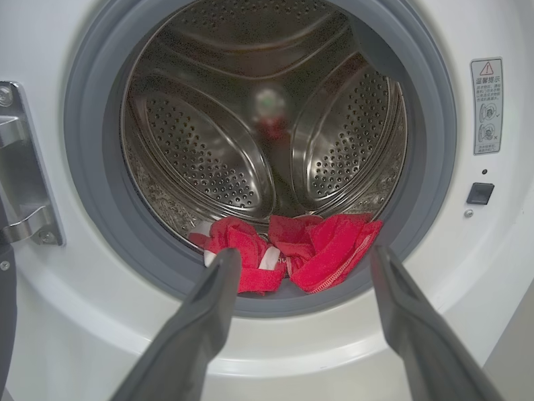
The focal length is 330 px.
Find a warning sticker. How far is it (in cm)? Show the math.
Position in the image: (487, 79)
Edge pixels: (486, 59), (490, 153)
Size in pixels = sqrt((490 - 486)^2 + (153 - 59)^2) = 94 px
Real size: about 8.1 cm
Distance = focal length * real size / size in pixels = 330 * 8.1 / 94 = 28.4 cm
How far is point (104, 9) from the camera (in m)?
0.216
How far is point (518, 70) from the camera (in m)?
0.262
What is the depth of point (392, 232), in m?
0.346
